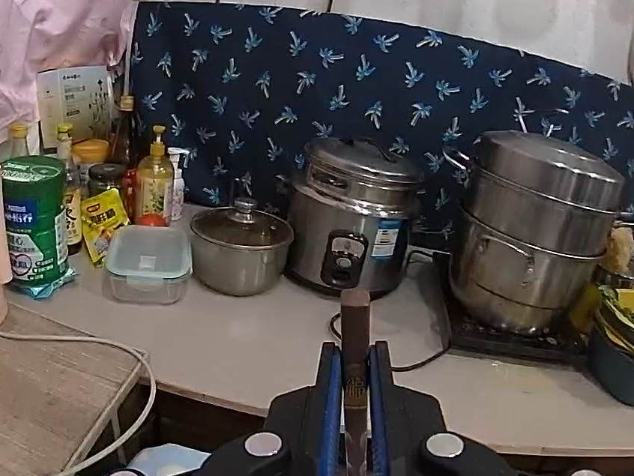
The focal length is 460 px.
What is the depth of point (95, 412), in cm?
43.2
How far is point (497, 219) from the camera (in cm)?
72.3
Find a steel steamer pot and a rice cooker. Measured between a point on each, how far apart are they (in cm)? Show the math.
Steel steamer pot: at (542, 203), depth ≈ 67.3 cm
Rice cooker: at (354, 199), depth ≈ 78.8 cm
Difference in the image plane ≈ 29.1 cm
Depth difference = 78.8 − 67.3 = 11.5 cm
Total distance = √(difference in the image plane² + depth difference²) = √(29.1² + 11.5²) = 31.3 cm
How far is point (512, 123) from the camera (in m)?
0.986
